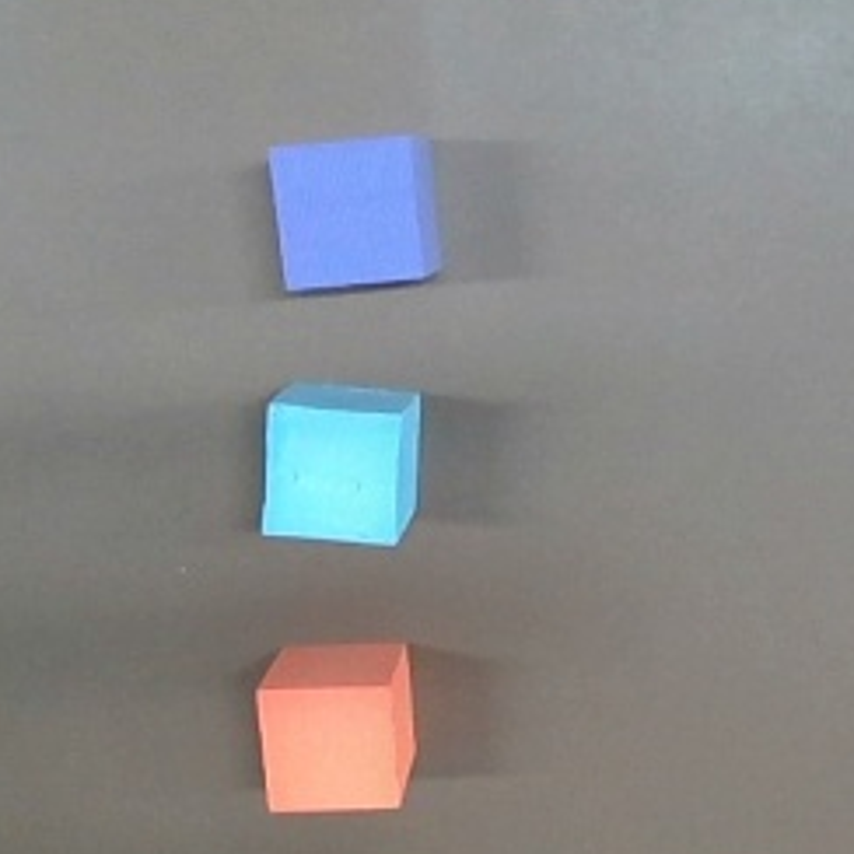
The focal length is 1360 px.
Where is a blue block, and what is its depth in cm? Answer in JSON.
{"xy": [355, 204], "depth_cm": 57.3}
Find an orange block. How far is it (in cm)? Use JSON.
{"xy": [330, 698], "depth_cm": 61.9}
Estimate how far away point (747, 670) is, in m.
0.67
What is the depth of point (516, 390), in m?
0.64
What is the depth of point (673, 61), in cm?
60.6
